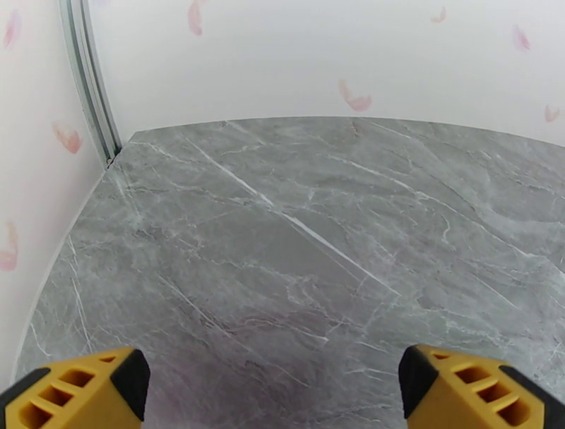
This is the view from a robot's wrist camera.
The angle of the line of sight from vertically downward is 47 deg.
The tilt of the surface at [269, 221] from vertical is 90 deg.
